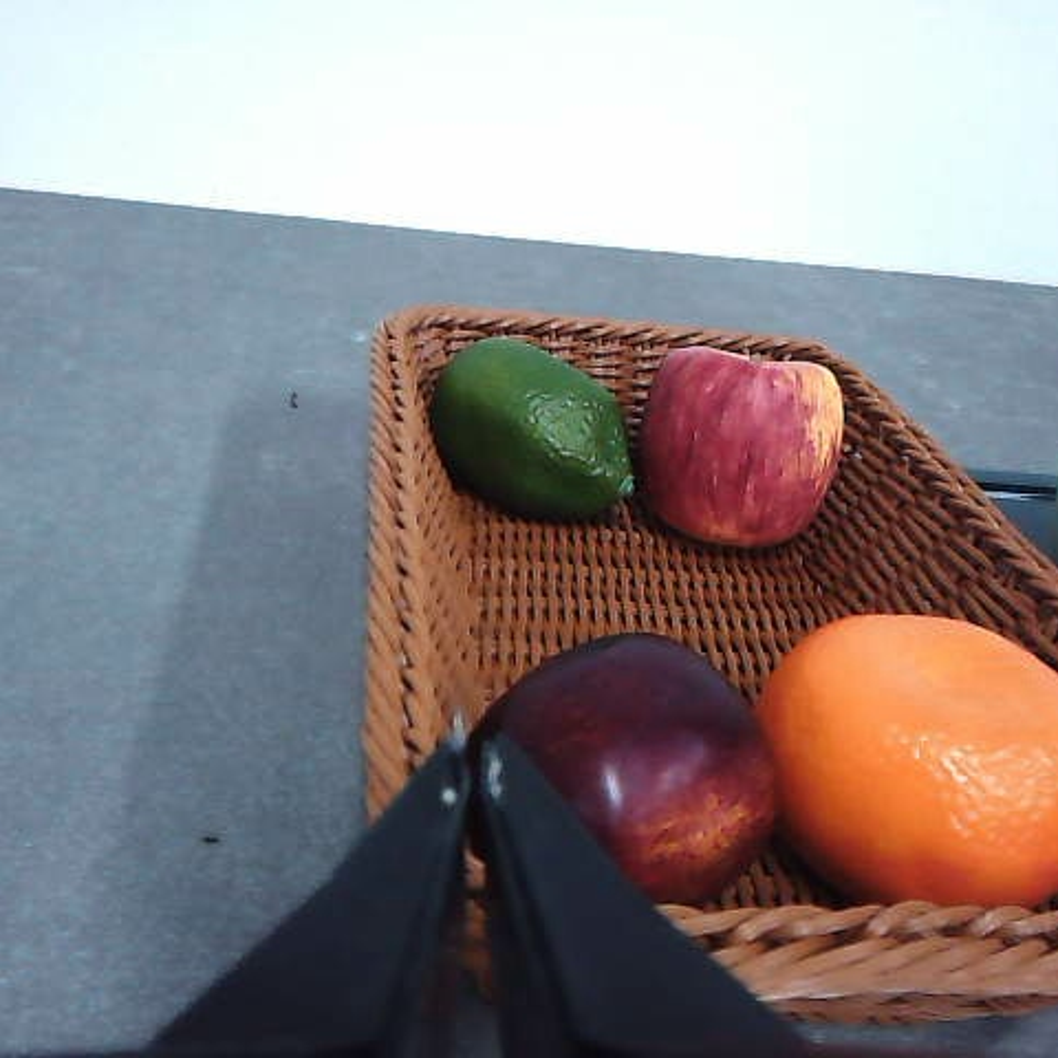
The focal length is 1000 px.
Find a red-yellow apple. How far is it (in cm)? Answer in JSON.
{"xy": [743, 441], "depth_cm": 33.5}
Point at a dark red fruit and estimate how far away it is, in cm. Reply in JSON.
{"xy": [635, 763], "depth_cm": 19.9}
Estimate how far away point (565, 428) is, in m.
0.348
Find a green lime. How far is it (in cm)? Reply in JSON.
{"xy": [532, 426], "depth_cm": 34.8}
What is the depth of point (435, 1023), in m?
0.091
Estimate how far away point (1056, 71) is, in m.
0.690
